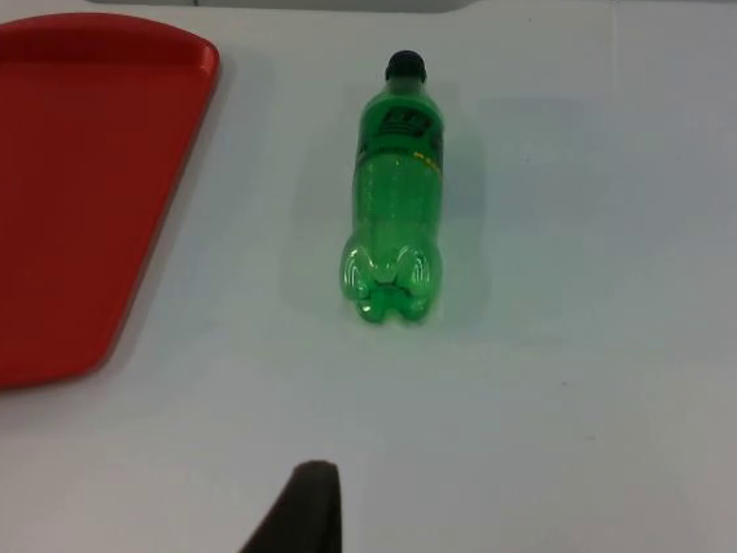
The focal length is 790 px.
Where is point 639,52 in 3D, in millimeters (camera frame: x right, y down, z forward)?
(224, -185, 663)

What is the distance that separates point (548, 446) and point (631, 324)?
4.00 inches

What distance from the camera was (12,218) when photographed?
0.57 m

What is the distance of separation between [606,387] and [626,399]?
0.040ft

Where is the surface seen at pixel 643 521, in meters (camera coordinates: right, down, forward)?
(0.137, 0.123, 0.394)

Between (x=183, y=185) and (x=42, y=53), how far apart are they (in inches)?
8.92

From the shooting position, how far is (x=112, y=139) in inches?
24.64

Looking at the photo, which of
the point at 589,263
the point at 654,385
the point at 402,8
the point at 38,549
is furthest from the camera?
the point at 402,8

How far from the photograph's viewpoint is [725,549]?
1.251 feet

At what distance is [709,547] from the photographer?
0.38 metres

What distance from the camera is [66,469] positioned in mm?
435

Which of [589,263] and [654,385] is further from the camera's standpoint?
[589,263]

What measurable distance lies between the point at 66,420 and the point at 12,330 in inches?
3.31

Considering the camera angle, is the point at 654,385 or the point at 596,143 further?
the point at 596,143

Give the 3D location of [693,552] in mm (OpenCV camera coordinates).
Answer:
(157, 134, 381)

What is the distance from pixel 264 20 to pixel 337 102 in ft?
0.48

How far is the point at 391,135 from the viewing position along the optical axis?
1.685 ft

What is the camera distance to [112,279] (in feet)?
1.73

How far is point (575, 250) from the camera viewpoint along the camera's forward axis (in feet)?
1.70

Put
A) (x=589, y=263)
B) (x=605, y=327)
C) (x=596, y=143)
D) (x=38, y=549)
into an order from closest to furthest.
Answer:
(x=38, y=549), (x=605, y=327), (x=589, y=263), (x=596, y=143)

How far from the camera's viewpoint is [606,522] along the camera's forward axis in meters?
0.39

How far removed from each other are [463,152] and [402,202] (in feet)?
0.42

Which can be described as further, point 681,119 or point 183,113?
point 183,113
